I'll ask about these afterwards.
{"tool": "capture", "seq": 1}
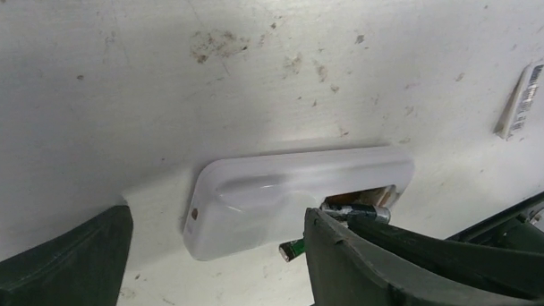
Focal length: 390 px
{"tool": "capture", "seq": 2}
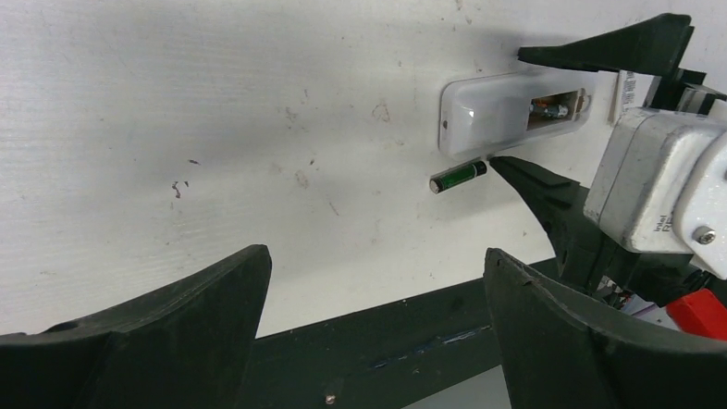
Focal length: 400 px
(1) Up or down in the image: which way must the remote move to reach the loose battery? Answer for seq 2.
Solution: down
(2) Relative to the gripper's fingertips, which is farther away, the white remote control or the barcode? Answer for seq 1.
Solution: the barcode
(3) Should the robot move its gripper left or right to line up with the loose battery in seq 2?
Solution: right
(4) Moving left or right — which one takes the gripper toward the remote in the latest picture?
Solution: right
